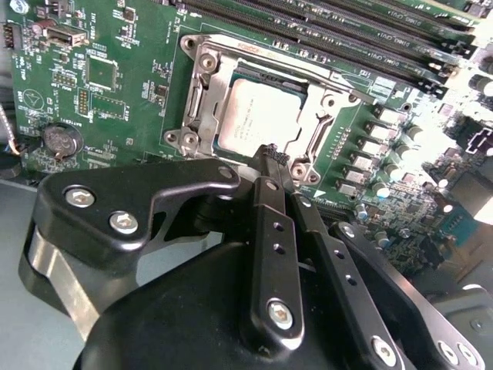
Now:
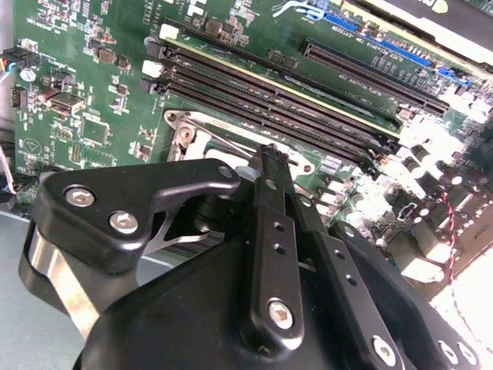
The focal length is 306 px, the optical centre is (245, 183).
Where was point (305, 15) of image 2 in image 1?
out of view
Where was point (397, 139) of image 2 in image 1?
[471, 38]
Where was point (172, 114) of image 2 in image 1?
[189, 41]
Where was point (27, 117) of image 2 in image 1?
[24, 62]
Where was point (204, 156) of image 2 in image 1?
[230, 89]
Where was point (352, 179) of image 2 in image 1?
[407, 107]
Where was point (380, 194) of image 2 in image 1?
[441, 125]
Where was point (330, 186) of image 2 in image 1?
[381, 118]
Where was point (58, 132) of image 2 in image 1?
[60, 79]
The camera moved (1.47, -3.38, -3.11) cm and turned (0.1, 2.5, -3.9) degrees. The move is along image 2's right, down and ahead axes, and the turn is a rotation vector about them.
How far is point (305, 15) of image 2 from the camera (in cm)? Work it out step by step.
In image 1: out of view, so can't triangulate
Estimated depth ≈ 15.8 cm
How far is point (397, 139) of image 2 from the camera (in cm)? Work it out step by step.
In image 1: (471, 38)
Lens distortion: small
With the camera's turn undone = (471, 38) rotated by (-0.1, -2.5, 3.9) degrees = (460, 58)
Parallax in y = 58 - 139 = -81 px
Pixels from centre = 58 - 183 = -125 px
Depth = (focal length · move down - pixels from centre · move ahead) / parallax = (306 · (-3.38) - (-125) · (-3.11)) / (-81) = (-1034.28 - 388.75) / (-81) = -1423.03 / (-81) = 17.6 cm
